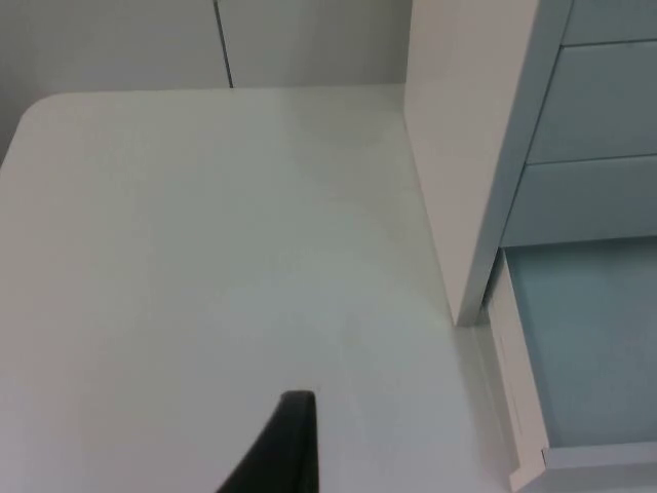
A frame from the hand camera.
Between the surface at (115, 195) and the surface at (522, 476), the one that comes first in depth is the surface at (522, 476).
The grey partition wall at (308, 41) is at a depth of 63.5 centimetres.
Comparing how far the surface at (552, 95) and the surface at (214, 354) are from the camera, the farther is the surface at (214, 354).
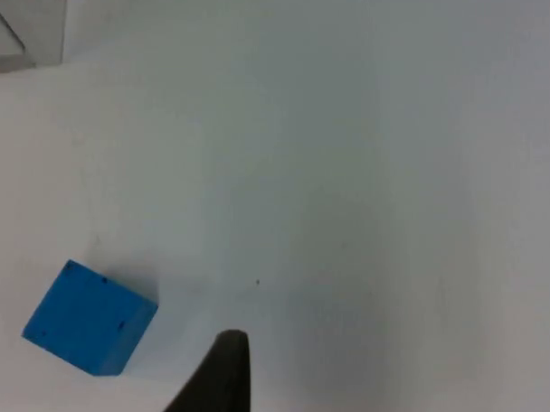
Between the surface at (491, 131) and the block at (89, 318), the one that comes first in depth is the block at (89, 318).
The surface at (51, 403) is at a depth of 34.1 centimetres.
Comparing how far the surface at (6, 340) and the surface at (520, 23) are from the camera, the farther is the surface at (520, 23).
